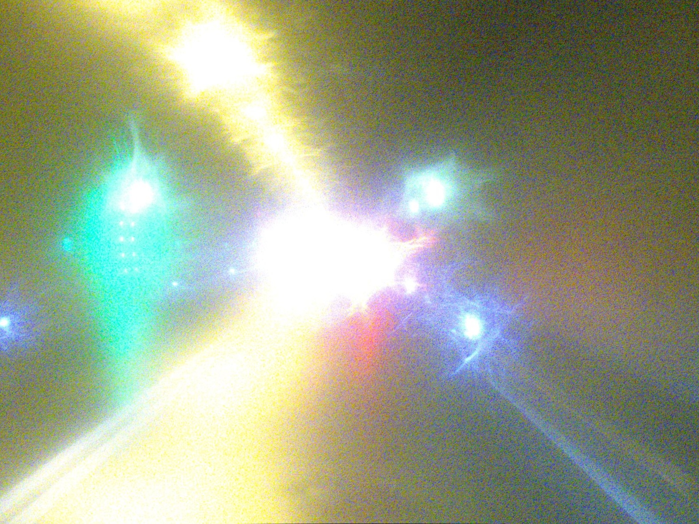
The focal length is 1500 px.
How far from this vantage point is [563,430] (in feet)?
39.6

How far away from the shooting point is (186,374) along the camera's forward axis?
1688 cm

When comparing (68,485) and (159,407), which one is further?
(159,407)

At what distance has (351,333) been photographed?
120ft

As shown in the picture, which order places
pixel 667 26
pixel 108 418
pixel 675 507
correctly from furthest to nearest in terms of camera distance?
pixel 667 26
pixel 108 418
pixel 675 507

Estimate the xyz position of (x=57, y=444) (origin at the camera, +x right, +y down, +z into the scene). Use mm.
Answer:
(-1923, 1193, 9865)

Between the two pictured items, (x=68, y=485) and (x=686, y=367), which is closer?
(x=68, y=485)

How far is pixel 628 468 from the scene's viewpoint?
32.1 ft

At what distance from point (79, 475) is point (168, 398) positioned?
5323mm

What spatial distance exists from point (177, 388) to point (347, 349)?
69.8ft

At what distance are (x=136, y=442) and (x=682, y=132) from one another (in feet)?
22.0

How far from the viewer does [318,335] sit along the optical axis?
36692mm

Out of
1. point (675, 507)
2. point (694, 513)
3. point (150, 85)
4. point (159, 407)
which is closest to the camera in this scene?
point (694, 513)

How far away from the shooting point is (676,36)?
14.6 metres

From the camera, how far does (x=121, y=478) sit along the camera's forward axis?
9.51 metres

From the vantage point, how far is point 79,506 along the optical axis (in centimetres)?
898

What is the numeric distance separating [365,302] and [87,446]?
2605 centimetres

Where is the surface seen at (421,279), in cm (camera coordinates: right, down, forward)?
(176, 43, 3643)

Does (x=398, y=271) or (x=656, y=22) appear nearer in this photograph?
(x=656, y=22)

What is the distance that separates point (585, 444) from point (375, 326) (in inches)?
992

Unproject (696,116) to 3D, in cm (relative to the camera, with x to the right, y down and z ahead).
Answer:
(343, -143, 1475)

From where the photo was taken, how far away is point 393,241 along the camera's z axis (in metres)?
36.4

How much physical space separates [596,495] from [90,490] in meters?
3.13
